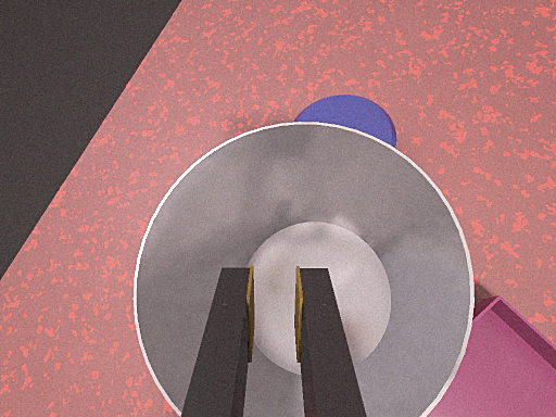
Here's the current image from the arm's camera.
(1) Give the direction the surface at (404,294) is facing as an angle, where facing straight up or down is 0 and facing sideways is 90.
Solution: around 76°
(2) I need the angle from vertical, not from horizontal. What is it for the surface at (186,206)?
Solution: around 1°
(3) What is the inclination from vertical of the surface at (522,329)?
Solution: around 1°
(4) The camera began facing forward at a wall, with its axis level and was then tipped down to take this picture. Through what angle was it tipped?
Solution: around 67°
